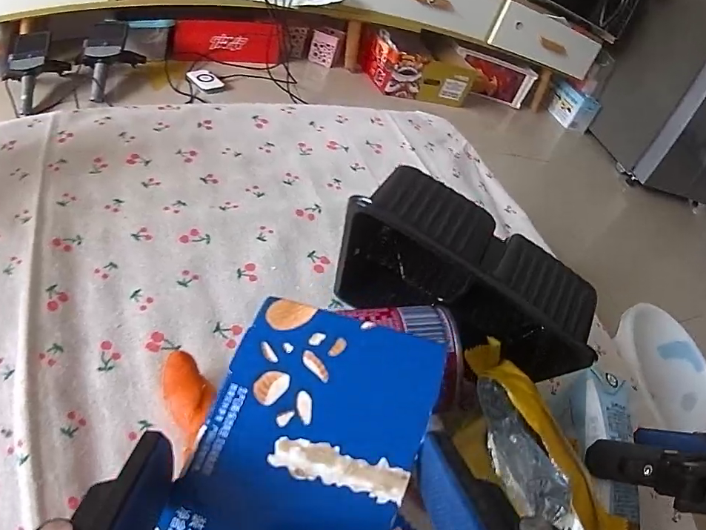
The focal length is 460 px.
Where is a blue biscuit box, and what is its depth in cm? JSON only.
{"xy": [281, 512], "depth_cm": 10.8}
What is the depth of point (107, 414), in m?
0.202
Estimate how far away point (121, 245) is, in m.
0.256
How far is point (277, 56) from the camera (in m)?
1.068
